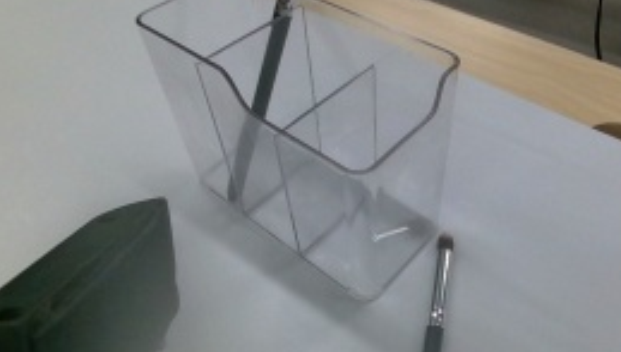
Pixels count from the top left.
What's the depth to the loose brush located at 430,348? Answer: 0.210 m
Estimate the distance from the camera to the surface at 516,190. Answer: 0.269 m
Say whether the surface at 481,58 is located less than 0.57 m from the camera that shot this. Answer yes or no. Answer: Yes
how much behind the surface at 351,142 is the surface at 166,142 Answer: 0.089 m
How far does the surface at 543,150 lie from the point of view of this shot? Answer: 0.288 m
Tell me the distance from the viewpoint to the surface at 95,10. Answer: 0.450 m
